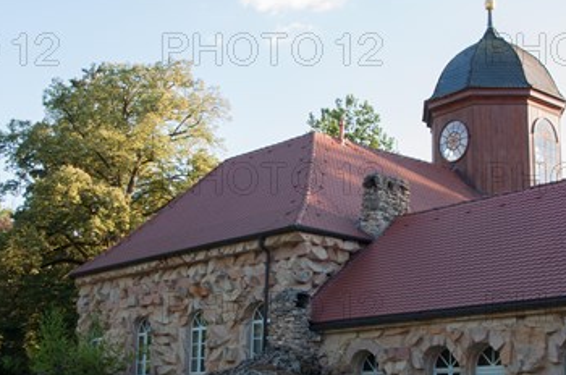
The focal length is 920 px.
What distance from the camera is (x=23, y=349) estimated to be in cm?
3271

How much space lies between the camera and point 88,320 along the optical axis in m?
25.9

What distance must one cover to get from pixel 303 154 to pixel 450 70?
25.9ft

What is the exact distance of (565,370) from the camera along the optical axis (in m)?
14.3

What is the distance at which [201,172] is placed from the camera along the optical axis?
33942mm

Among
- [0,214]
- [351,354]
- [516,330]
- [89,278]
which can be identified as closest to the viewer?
[516,330]

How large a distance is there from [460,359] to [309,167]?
297 inches

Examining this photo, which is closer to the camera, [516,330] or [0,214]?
[516,330]

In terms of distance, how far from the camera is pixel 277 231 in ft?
63.2

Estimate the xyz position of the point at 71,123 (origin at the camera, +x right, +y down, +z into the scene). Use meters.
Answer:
(-7.47, -2.26, 33.09)

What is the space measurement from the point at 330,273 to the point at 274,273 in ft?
3.96

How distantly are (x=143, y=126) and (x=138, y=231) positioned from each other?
293 inches

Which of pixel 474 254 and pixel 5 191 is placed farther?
pixel 5 191

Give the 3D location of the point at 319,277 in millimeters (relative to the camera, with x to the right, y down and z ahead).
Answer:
(767, 1891, 19319)

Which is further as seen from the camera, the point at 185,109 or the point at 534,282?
the point at 185,109

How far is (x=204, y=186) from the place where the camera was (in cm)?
2646

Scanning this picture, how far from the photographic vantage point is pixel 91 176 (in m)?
32.5

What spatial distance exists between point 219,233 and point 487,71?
1097 cm

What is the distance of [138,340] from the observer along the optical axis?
2392 cm

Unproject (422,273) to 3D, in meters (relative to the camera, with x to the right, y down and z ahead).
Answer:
(2.71, 1.68, 17.70)

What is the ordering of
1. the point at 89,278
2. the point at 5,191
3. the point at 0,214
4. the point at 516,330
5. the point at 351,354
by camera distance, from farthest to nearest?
the point at 0,214 > the point at 5,191 > the point at 89,278 > the point at 351,354 > the point at 516,330

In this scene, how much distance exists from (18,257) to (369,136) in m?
14.9

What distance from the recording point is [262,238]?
1966 centimetres
